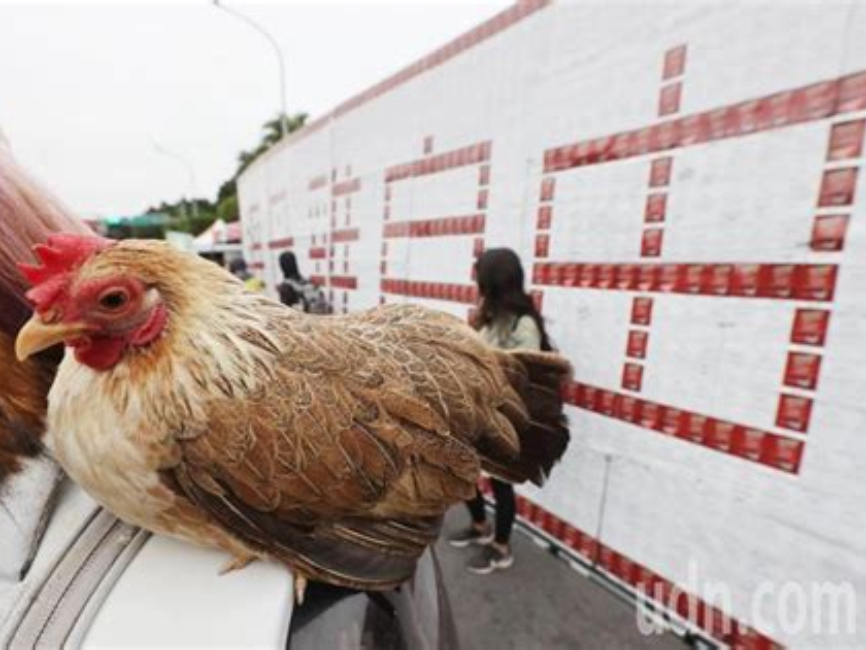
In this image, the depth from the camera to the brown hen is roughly 10.8 inches.
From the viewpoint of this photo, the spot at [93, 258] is 10.0 inches away.
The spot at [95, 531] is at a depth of 10.5 inches.
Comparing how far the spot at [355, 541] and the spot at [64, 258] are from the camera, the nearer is the spot at [64, 258].
